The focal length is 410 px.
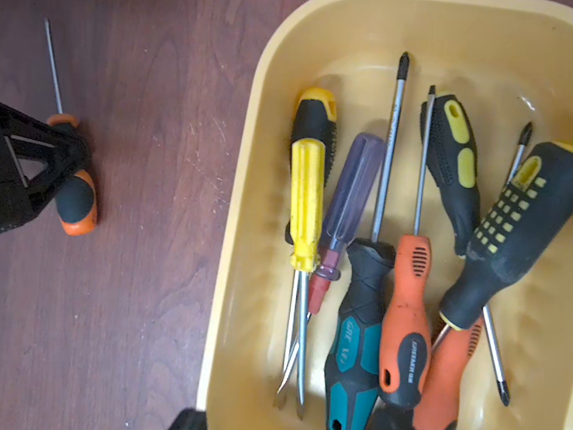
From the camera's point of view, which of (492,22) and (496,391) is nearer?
(492,22)

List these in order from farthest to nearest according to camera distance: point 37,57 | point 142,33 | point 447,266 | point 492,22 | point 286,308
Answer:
point 37,57, point 142,33, point 286,308, point 447,266, point 492,22

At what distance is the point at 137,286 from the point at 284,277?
110mm

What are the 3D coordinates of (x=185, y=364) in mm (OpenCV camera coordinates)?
(-70, 96, 286)

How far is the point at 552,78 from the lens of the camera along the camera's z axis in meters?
0.199

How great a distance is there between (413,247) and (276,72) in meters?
0.109

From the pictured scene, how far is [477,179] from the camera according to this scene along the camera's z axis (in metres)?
0.230

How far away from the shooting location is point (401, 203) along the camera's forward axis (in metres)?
0.243

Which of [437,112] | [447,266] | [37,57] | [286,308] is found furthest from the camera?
[37,57]

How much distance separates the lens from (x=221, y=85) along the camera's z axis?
0.271 metres

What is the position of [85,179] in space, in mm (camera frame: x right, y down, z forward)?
(-142, -24, 290)

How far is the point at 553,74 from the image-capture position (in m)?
0.196

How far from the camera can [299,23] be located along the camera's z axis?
7.57 inches

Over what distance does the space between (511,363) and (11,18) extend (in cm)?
40.9

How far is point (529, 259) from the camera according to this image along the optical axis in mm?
182

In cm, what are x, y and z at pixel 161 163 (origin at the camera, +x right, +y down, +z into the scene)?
(-8.7, -3.4, 28.4)

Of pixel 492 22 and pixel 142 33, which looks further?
pixel 142 33

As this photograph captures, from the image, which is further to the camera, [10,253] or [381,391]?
[10,253]

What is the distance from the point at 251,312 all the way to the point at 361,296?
64 millimetres

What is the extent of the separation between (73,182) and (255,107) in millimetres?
161

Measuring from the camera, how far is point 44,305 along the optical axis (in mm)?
314

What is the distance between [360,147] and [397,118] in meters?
0.026

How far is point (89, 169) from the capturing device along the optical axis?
0.981 feet
